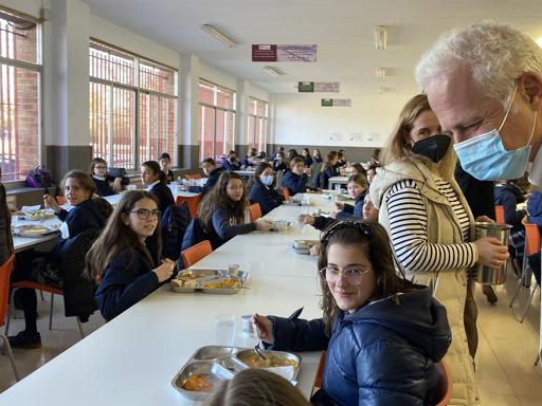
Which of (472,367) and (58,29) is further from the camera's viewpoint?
(58,29)

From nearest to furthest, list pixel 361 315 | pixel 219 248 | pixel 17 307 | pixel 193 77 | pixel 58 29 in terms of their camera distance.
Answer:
pixel 361 315 < pixel 219 248 < pixel 17 307 < pixel 58 29 < pixel 193 77

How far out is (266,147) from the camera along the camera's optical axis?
64.5ft

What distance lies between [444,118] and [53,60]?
6.84m

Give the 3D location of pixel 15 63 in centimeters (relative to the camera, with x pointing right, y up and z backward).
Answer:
(-313, 171, -632)

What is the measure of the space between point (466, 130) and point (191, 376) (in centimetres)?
104

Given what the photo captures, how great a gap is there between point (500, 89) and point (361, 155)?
18974mm

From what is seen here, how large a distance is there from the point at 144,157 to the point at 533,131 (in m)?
9.64

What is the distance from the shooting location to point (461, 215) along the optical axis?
71.7 inches

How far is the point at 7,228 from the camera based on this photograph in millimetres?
3025

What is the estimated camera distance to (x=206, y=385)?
1.47 metres

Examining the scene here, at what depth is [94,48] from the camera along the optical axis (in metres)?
8.11

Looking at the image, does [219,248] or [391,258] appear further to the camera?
[219,248]

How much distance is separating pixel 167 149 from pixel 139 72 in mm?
2025

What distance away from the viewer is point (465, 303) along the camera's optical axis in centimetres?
190

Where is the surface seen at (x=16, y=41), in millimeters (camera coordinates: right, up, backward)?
(-3178, 2016, -6435)

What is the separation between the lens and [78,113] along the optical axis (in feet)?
23.4

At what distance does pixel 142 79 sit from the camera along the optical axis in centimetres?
968

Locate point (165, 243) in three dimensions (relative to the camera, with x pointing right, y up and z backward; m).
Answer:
(-0.86, -0.33, -4.20)

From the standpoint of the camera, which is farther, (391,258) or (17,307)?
(17,307)

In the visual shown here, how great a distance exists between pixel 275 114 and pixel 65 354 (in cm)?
1897

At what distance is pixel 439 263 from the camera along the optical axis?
1.65 metres

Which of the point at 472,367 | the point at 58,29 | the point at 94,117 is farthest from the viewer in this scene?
the point at 94,117
